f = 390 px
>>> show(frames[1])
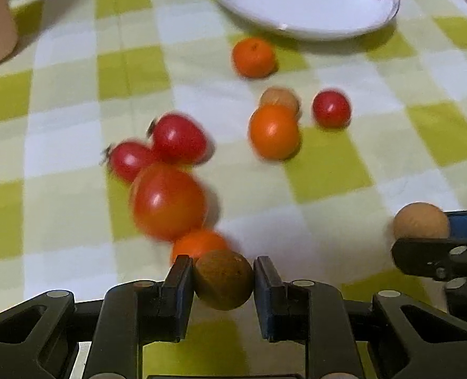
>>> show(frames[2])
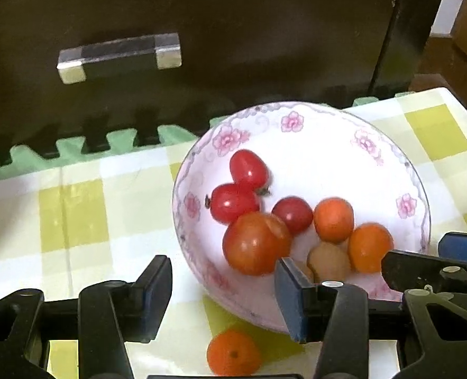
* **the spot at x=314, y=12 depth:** 0.286 m
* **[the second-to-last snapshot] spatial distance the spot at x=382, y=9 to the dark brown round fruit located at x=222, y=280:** 0.306 m
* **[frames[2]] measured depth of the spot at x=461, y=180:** 0.320 m
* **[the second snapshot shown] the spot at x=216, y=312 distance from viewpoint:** 0.260 m
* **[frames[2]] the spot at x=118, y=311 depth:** 0.102 m
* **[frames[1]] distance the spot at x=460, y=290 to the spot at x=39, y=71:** 0.327 m
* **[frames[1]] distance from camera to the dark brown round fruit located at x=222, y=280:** 0.141 m
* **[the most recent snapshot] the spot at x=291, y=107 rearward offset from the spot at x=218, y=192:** 0.043 m
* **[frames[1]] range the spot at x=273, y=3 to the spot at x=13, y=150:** 0.263 m
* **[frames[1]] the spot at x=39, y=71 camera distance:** 0.293 m
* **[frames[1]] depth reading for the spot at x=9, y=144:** 0.251 m
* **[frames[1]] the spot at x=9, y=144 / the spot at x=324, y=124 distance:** 0.226 m
